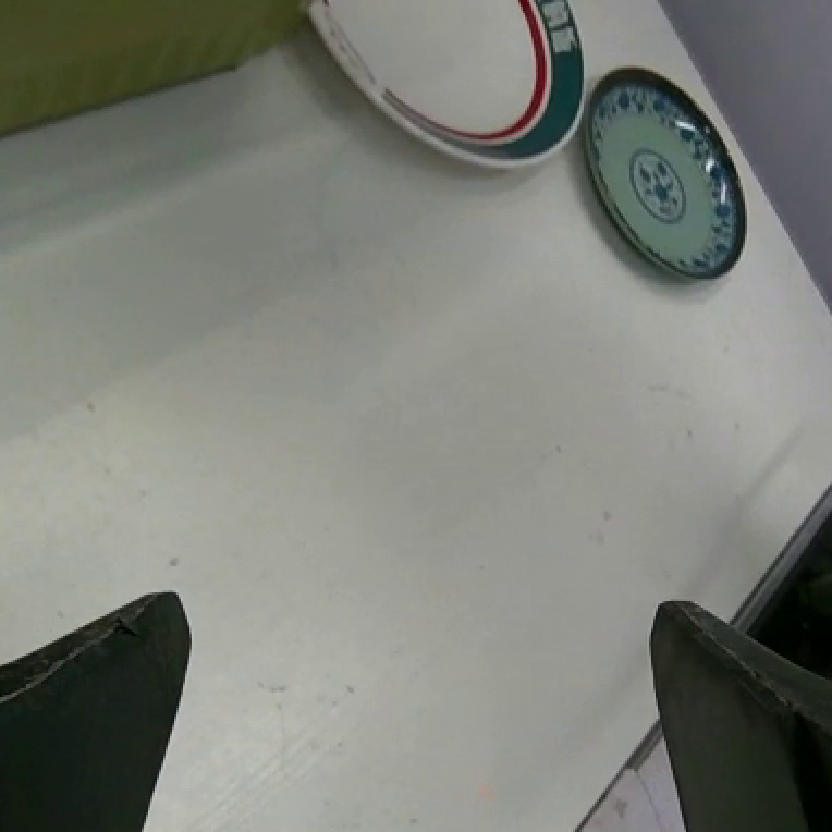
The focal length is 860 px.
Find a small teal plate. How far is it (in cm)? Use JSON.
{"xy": [663, 166], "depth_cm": 58.7}
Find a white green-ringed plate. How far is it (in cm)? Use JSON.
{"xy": [473, 68], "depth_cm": 49.8}
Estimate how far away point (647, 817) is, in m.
0.46
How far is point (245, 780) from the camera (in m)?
0.34
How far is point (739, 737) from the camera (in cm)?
10.5
